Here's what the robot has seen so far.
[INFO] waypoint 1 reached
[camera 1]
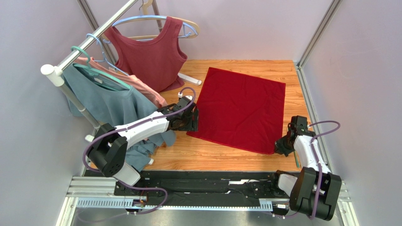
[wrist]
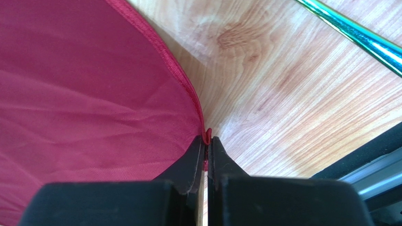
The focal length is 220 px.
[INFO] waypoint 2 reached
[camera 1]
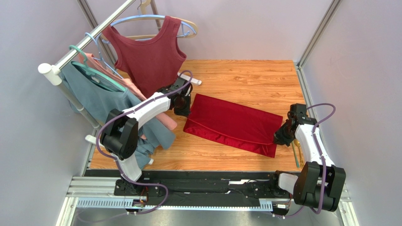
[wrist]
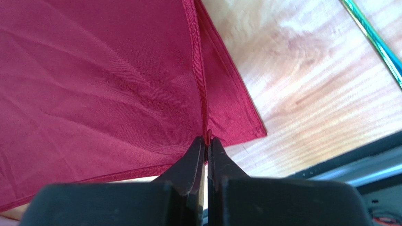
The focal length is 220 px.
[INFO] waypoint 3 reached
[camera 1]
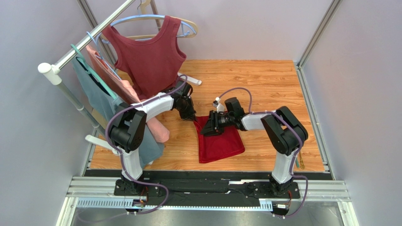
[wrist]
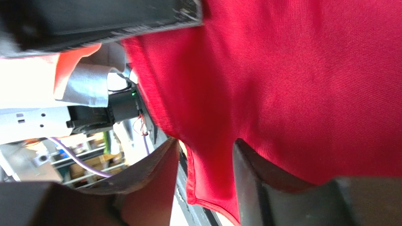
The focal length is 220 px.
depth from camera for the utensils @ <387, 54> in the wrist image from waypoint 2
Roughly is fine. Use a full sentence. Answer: From the lens, the utensils @ <387, 54> in the wrist image from waypoint 2 is about 14 cm away.
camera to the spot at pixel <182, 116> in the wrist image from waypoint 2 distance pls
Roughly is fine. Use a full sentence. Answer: The camera depth at the spot at pixel <182, 116> in the wrist image from waypoint 2 is 20 cm.
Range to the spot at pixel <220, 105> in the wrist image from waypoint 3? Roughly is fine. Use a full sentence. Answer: The spot at pixel <220, 105> in the wrist image from waypoint 3 has a depth from the camera of 14 cm.
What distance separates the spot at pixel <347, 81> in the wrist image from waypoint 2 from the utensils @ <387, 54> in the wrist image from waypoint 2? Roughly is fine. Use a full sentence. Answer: The estimated distance from the utensils @ <387, 54> in the wrist image from waypoint 2 to the spot at pixel <347, 81> in the wrist image from waypoint 2 is 3 cm.
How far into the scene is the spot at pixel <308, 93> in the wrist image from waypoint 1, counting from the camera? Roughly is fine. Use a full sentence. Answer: The distance from the camera to the spot at pixel <308, 93> in the wrist image from waypoint 1 is 13 cm.
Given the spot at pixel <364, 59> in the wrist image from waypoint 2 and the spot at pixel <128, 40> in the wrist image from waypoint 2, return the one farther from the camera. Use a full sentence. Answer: Of the spot at pixel <364, 59> in the wrist image from waypoint 2 and the spot at pixel <128, 40> in the wrist image from waypoint 2, the more remote from the camera is the spot at pixel <128, 40> in the wrist image from waypoint 2.
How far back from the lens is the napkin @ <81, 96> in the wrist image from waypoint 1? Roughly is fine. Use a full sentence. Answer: The napkin @ <81, 96> in the wrist image from waypoint 1 is at a depth of 17 cm.
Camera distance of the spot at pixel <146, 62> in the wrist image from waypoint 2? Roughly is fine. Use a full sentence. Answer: The camera's distance to the spot at pixel <146, 62> in the wrist image from waypoint 2 comes out to 18 cm.
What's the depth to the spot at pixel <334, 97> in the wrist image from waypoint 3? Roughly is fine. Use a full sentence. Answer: The spot at pixel <334, 97> in the wrist image from waypoint 3 sits 10 cm from the camera.
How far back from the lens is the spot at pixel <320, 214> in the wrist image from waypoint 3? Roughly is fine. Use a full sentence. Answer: The camera's distance to the spot at pixel <320, 214> in the wrist image from waypoint 3 comes out to 4 cm.
